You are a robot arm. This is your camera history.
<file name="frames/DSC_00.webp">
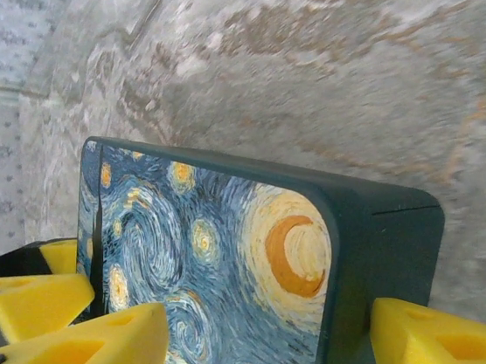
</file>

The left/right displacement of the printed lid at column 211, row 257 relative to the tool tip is 2.0 cm to the left.
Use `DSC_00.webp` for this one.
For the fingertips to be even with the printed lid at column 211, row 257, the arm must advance 2.7 cm.
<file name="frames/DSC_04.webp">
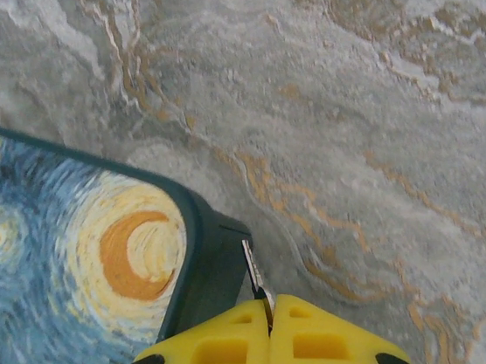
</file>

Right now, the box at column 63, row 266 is 5.7 cm from the gripper tips.
